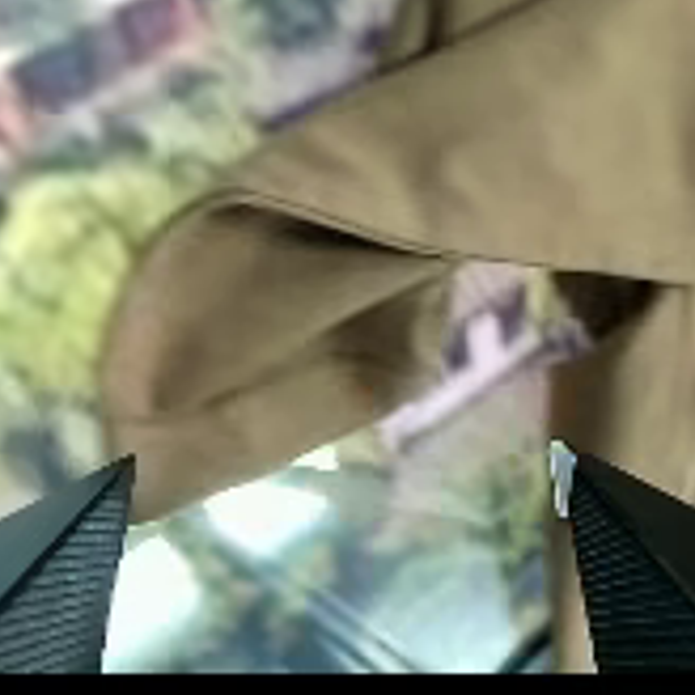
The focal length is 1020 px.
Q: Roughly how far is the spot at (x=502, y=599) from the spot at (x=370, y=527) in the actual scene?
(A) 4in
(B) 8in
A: (A) 4in
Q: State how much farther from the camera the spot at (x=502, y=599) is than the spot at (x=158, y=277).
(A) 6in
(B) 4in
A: (A) 6in
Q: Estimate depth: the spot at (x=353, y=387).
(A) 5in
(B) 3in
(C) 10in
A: (C) 10in
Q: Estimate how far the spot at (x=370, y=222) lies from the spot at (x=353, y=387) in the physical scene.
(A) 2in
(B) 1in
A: (A) 2in
